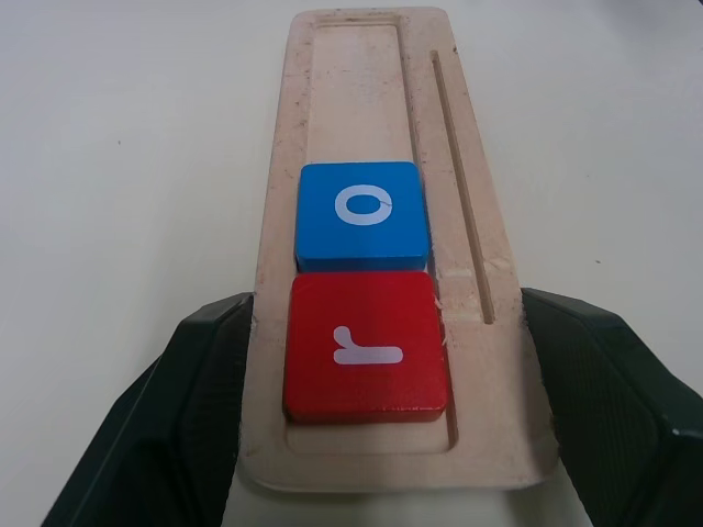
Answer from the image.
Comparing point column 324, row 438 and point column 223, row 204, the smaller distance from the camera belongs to point column 324, row 438.
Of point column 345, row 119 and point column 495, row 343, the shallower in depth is point column 495, row 343.
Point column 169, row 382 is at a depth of 65 mm.
